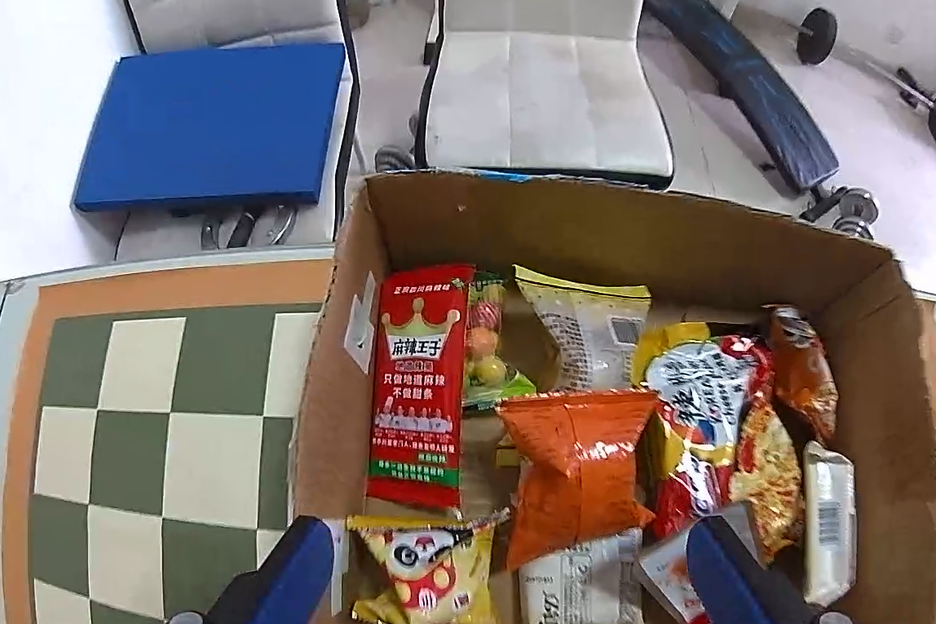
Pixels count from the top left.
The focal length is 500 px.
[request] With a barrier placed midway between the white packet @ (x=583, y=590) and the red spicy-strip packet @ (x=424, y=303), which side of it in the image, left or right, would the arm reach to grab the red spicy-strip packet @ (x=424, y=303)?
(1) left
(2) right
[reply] (1)
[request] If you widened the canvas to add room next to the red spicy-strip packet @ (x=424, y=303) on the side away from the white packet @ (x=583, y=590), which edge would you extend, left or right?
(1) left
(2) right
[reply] (1)
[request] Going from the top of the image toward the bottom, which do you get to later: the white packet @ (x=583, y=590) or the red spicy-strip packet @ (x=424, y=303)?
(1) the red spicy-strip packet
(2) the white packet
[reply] (2)
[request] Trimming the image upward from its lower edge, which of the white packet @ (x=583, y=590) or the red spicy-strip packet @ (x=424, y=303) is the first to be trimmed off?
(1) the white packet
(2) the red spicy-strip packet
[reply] (1)
